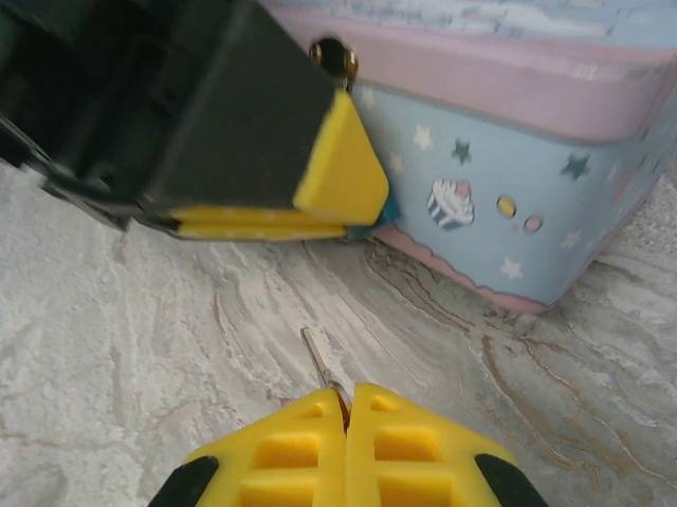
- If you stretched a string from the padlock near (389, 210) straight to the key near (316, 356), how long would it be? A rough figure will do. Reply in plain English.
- Straight line: 8 cm.
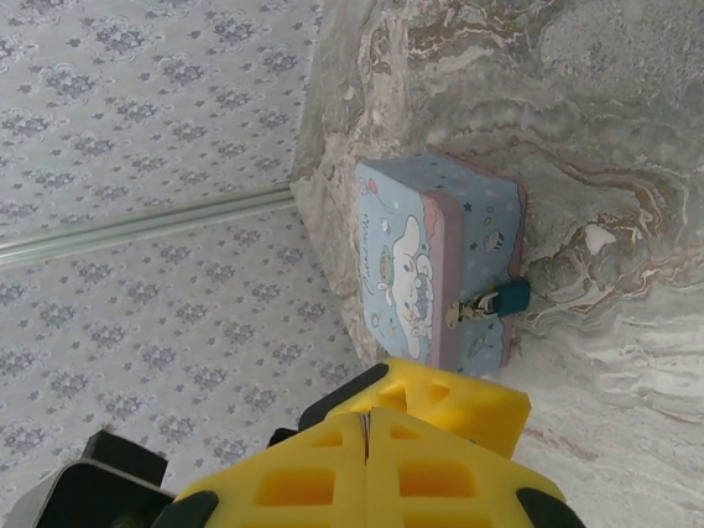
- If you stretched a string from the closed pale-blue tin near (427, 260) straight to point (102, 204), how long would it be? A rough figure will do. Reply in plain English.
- Straight line: 66 cm.
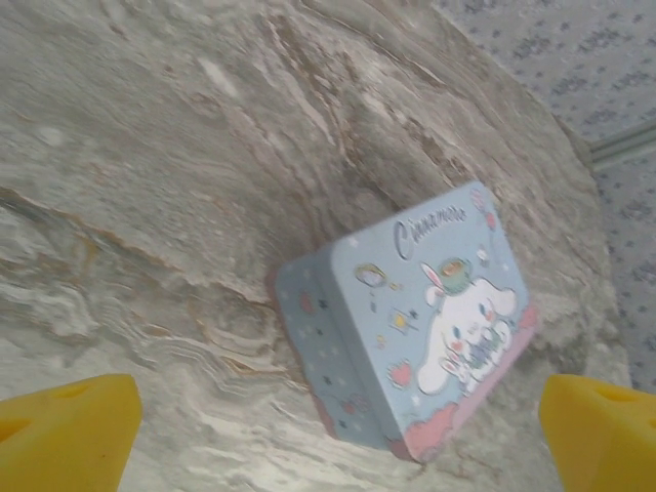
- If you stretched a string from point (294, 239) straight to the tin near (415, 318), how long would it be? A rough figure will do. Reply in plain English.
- Straight line: 10 cm.
